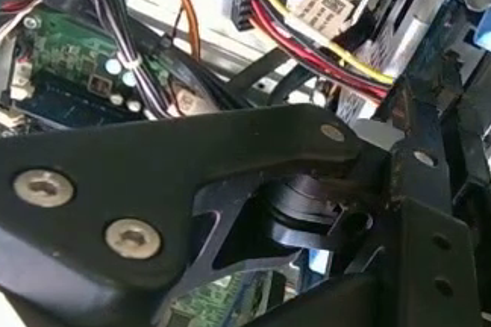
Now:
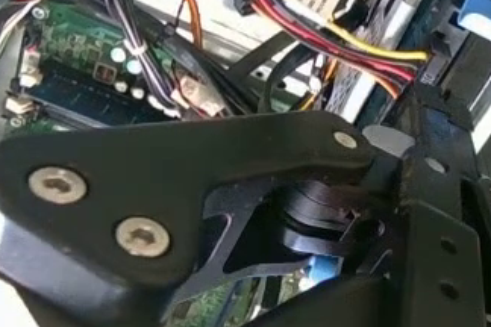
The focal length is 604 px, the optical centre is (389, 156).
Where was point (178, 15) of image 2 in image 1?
[175, 25]
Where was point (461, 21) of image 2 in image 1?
[477, 40]
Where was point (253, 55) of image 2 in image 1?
[255, 67]
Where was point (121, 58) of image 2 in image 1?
[117, 70]
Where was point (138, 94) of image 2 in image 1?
[134, 107]
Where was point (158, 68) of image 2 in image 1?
[153, 82]
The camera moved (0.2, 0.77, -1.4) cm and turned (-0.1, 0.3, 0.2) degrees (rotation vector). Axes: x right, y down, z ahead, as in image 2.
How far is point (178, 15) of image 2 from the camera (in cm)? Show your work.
Same point in image 1: (175, 25)
Lens distortion: small
Without the rotation = (175, 25) rotated by (0.1, -0.3, -0.2) degrees = (171, 24)
Shift in y = 24 - 15 = 9 px, too small to triangulate
Estimated depth ≈ 31.2 cm
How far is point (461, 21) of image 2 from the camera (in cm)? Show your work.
Same point in image 1: (477, 40)
Lens distortion: small
Without the rotation = (477, 40) rotated by (0.1, -0.3, -0.2) degrees = (473, 39)
Shift in y = 39 - 21 = 18 px
Pixels from centre = 39 - 156 = -117 px
Depth = (focal length × move down - pixels from centre × move ahead) / shift = (604 × 0.77 - (-117) × (-1.4)) / 18 = (465.08 - 163.8) / 18 = 301.28 / 18 = 16.7 cm
